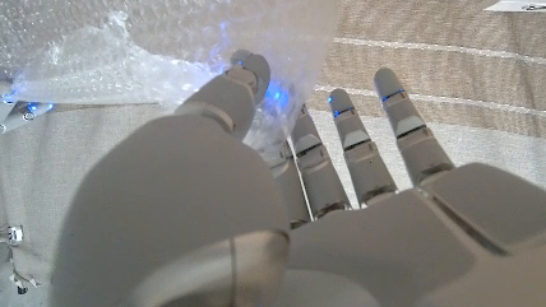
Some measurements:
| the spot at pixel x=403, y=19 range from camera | 24.2 inches. |
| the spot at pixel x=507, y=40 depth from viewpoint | 22.6 inches. |
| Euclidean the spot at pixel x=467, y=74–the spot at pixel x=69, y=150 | 42.3 inches. |
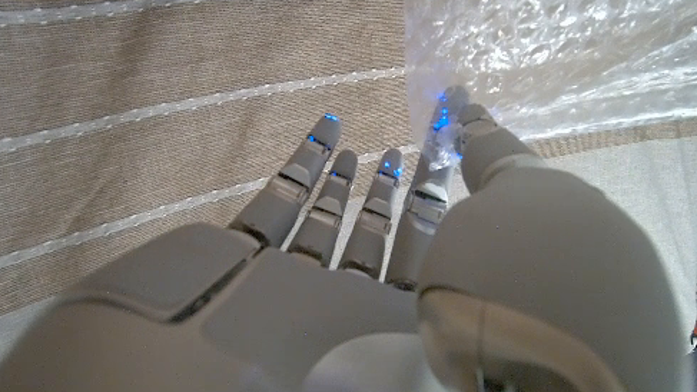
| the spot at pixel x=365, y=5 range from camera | 17.3 inches. |
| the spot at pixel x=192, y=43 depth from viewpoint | 15.8 inches. |
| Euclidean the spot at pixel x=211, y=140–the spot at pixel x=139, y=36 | 4.9 inches. |
